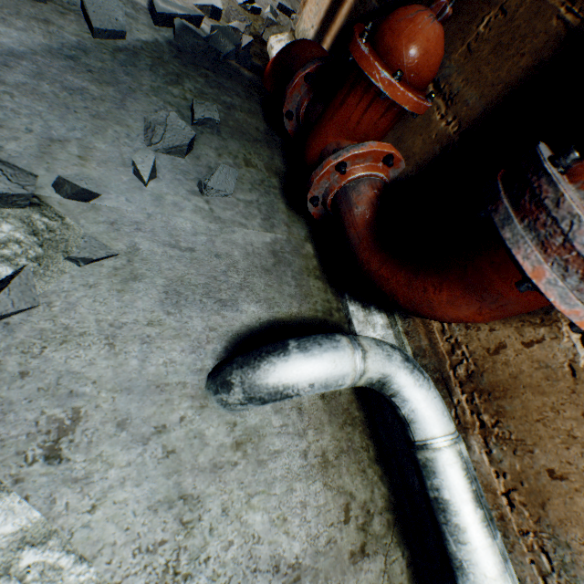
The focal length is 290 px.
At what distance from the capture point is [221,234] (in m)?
1.06

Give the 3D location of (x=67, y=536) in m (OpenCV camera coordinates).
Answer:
(-0.43, 0.46, 0.55)

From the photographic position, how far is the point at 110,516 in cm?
60

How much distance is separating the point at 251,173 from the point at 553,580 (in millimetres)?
1553

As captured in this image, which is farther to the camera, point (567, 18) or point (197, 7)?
point (197, 7)

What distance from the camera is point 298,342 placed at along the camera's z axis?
2.37 ft

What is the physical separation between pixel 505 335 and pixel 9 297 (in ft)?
3.86

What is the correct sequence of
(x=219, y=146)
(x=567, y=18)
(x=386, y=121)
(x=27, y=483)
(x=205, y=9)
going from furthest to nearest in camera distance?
(x=205, y=9) → (x=219, y=146) → (x=386, y=121) → (x=567, y=18) → (x=27, y=483)

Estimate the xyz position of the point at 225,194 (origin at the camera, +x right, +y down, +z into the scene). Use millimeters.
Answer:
(-257, -378, 1136)

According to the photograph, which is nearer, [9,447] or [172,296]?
[9,447]

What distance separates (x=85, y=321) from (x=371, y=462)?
0.93 metres

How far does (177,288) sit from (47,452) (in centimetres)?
47

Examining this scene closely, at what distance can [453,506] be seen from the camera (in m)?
0.72

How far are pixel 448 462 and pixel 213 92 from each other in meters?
1.75

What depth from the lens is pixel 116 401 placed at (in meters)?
0.69

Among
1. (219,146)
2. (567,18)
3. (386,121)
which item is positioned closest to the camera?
(567,18)

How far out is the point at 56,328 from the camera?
27.2 inches

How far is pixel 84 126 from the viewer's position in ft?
3.20

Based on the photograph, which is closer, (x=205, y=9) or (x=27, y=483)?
(x=27, y=483)

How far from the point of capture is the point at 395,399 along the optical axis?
82 cm

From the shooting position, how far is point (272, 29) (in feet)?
6.29

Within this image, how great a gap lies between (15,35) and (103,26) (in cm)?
32

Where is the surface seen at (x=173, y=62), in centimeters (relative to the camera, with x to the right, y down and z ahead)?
(-56, -108, 137)
